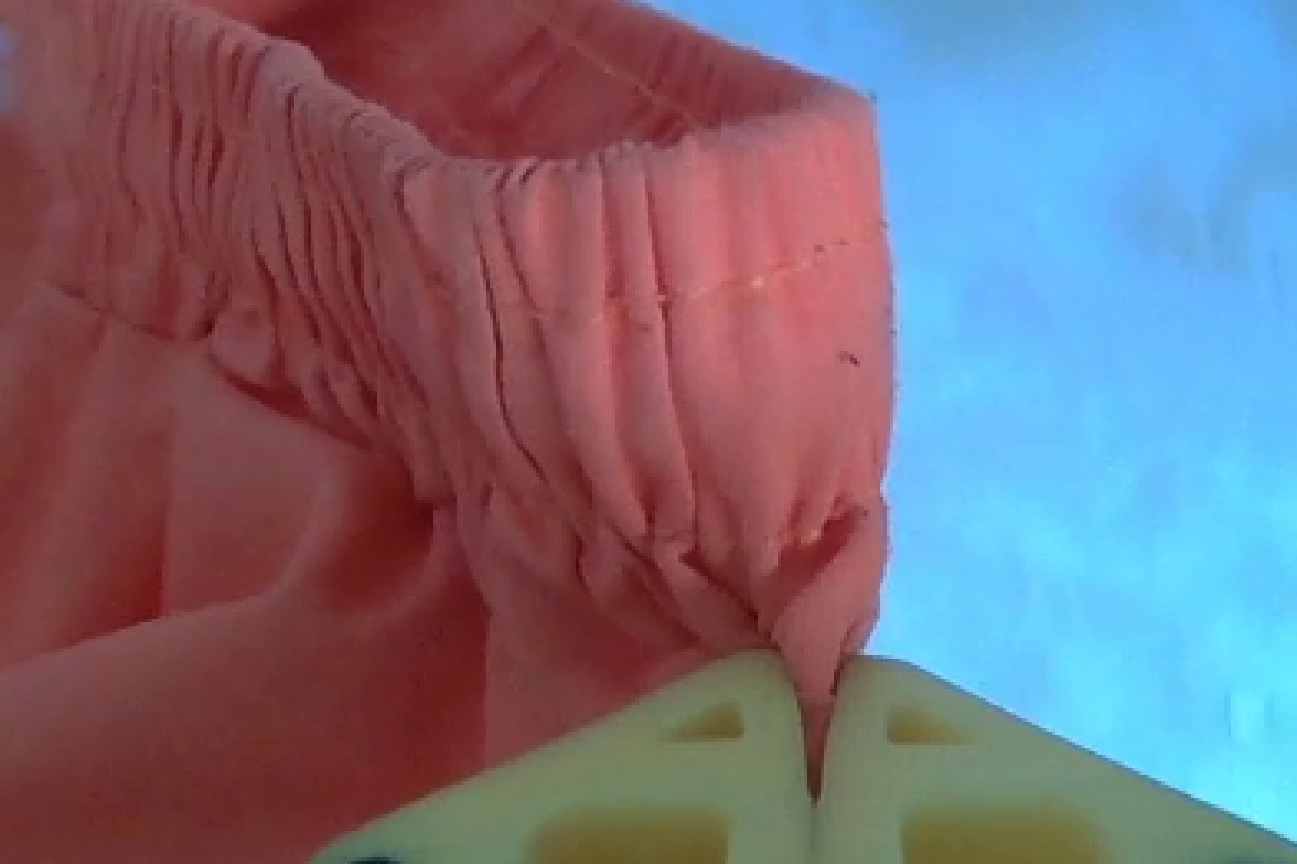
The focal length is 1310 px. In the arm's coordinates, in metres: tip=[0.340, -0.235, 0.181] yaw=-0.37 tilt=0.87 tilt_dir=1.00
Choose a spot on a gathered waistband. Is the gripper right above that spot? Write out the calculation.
Gathered waistband: at (593, 326)
Spot straight below the gripper: (613, 765)
Gap right in the image ~ -0.018 m
Gap up in the image ~ 0.028 m
Image right, in the arm's axes = (cos(yaw), sin(yaw)) = (cos(-0.37), sin(-0.37)) = (0.932, -0.362)
Image up, in the arm's axes = (-sin(yaw), cos(yaw)) = (0.362, 0.932)
Move = gap right * image right + gap up * image up = -0.018 * (0.932, -0.362) + 0.028 * (0.362, 0.932) = (-0.007, 0.033) m
Goal = tip + move = (0.340, -0.235) + (-0.007, 0.033) = (0.333, -0.202) m
Distance to move = sqrt((-0.007)**2 + 0.033**2) = 0.034 m
Lined up (within 0.02 m)? 0.034 >= 0.02, so no
